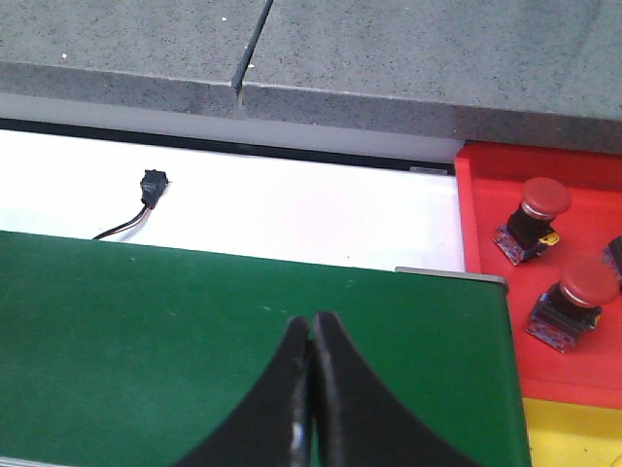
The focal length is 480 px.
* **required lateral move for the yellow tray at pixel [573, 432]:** Right
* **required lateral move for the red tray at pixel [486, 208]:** Right
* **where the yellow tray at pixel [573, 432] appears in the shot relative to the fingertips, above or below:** Below
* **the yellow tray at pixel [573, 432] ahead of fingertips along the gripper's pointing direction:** 16.5 cm
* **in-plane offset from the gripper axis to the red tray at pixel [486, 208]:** 16.7 cm right; 8.0 cm down
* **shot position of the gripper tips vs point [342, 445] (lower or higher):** Higher
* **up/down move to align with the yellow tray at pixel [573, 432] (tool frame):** 18.2 cm down
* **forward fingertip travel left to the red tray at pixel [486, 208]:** 34.3 cm
